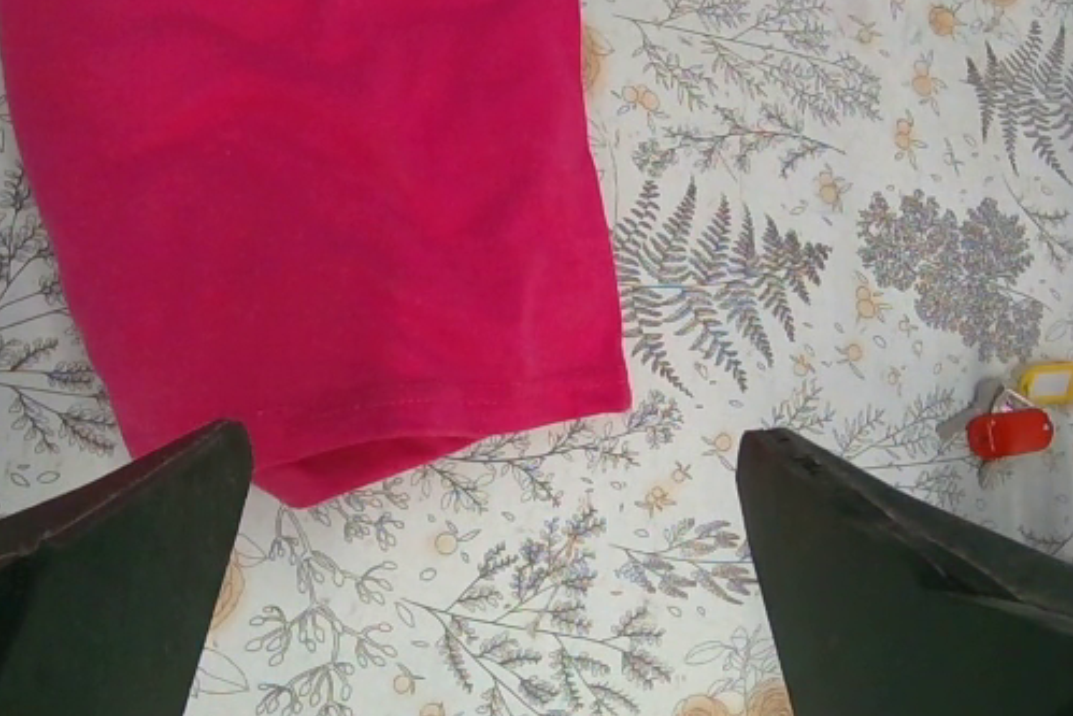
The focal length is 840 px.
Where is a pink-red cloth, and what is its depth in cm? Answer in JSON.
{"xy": [293, 31], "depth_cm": 31.6}
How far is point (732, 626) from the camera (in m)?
0.368
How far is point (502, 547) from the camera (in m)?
0.337
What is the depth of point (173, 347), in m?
0.279
